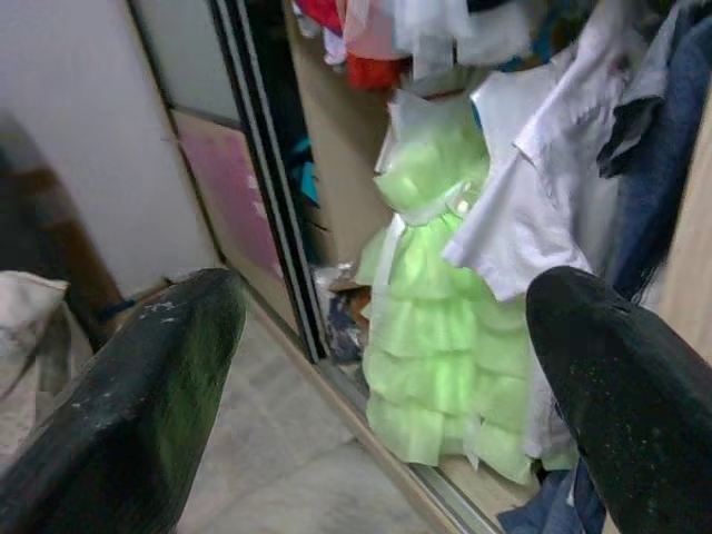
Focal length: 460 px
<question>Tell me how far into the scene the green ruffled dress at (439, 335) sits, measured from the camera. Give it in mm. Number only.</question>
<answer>703</answer>
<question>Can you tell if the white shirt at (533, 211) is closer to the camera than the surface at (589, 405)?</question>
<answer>No</answer>
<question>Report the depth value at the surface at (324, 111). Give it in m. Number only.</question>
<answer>0.84</answer>
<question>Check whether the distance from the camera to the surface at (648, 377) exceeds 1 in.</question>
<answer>Yes</answer>
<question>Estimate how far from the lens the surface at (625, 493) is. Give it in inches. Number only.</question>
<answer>3</answer>
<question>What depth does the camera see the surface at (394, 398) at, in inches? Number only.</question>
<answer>30</answer>
